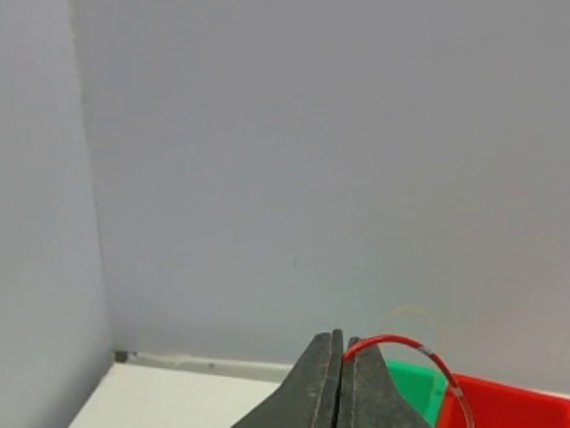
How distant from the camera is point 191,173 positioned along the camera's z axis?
70.2cm

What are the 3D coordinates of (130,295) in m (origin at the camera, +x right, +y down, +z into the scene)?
(-0.173, 0.094, 0.778)

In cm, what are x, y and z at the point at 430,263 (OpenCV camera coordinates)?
(15.3, 5.2, 68.5)

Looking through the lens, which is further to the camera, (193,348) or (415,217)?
(193,348)

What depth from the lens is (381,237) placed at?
0.685 meters

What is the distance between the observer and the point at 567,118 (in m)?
0.598

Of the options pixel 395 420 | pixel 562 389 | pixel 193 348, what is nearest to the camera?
pixel 395 420

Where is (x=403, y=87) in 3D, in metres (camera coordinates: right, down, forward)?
(0.110, -0.116, 0.621)

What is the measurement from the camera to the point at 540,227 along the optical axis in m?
0.645

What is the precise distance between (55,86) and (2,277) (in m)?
0.180

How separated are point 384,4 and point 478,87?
112 millimetres

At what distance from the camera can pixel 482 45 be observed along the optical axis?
59.1 cm

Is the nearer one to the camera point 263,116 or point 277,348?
point 263,116

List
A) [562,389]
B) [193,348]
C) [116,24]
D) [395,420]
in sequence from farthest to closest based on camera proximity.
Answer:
[193,348]
[562,389]
[116,24]
[395,420]

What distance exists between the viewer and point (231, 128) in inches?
26.49

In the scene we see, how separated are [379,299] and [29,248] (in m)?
0.345

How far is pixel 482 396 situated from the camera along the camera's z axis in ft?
1.952

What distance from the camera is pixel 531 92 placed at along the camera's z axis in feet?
1.958

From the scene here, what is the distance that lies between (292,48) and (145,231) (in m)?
0.255

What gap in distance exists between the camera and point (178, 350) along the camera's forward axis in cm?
79.6

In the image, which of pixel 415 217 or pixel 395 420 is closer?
pixel 395 420

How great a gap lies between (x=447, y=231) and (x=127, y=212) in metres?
0.337

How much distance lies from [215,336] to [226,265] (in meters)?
0.096
